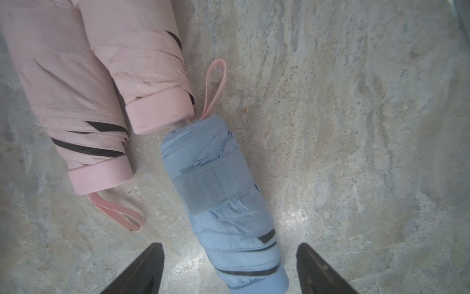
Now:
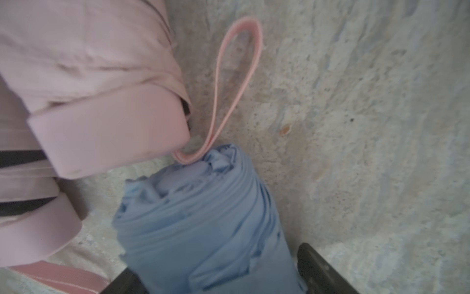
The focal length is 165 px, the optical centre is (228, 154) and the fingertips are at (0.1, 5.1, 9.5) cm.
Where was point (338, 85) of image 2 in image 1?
[268, 85]
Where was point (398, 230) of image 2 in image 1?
[322, 166]
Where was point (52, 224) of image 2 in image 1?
[122, 166]
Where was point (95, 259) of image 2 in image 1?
[137, 204]
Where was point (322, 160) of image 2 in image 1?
[267, 125]
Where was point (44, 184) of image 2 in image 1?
[120, 145]
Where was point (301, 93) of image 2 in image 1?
[250, 90]
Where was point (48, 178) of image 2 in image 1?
[122, 142]
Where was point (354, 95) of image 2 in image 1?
[277, 89]
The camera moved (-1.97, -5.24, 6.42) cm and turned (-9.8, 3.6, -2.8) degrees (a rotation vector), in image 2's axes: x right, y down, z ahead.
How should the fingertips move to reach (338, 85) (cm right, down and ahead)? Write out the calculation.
Same point in image 1: (268, 85)
Lens distortion: small
With the camera's turn undone = (268, 85) rotated by (9.8, -3.6, 2.8) degrees = (265, 52)
Disparity in x = 265 − 338 = -73 px
Pixels from centre = 265 − 228 = 37 px
Depth = (focal length × move right − pixels from centre × move ahead) / disparity = (165 × (-1.97) − 37 × 6.42) / (-73) = (-325.05 − 237.54) / (-73) = -562.59 / (-73) = 7.7 cm
Right of the camera ≈ 5.2 cm
Down from the camera ≈ -3.0 cm
Offset = (right, down, depth) − fingertips = (5.2, -3.0, 7.7) − (0.1, 5.1, 9.5) = (5.1, -8.1, -1.8) cm
Would closing now pinch that exact spot? no
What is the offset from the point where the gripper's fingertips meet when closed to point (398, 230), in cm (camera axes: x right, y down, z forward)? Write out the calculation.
Same point in image 1: (322, 166)
Lens distortion: small
With the camera's turn undone = (322, 166) rotated by (9.8, -3.6, 2.8) degrees = (309, 142)
Disparity in x = 309 − 398 = -89 px
Pixels from centre = 309 − 228 = 81 px
Depth = (focal length × move right − pixels from centre × move ahead) / disparity = (165 × (-1.97) − 81 × 6.42) / (-89) = (-325.05 − 520.02) / (-89) = -845.07 / (-89) = 9.5 cm
Right of the camera ≈ 9.9 cm
Down from the camera ≈ 4.1 cm
Offset = (right, down, depth) − fingertips = (9.9, 4.1, 9.5) − (0.1, 5.1, 9.5) = (9.8, -1.0, 0.0) cm
Would closing now pinch that exact spot? no
